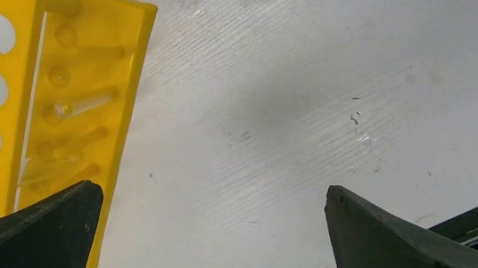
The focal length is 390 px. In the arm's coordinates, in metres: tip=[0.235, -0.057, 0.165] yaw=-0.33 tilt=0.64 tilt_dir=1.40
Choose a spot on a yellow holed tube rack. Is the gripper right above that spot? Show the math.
Yellow holed tube rack: pixel (99, 23)
Spot straight below the gripper: (243, 119)
Gap right in the image ~ -0.105 m
Gap up in the image ~ 0.072 m
Image right, in the arm's axes = (cos(yaw), sin(yaw)) = (cos(-0.33), sin(-0.33)) = (0.946, -0.324)
Image up, in the arm's axes = (-sin(yaw), cos(yaw)) = (0.324, 0.946)
Move = gap right * image right + gap up * image up = -0.105 * (0.946, -0.324) + 0.072 * (0.324, 0.946) = (-0.076, 0.102) m
Target = tip + move = (0.235, -0.057) + (-0.076, 0.102) = (0.159, 0.045) m
Distance to move = sqrt((-0.076)**2 + 0.102**2) = 0.127 m
Lined up (within 0.02 m)? 0.127 >= 0.02, so no
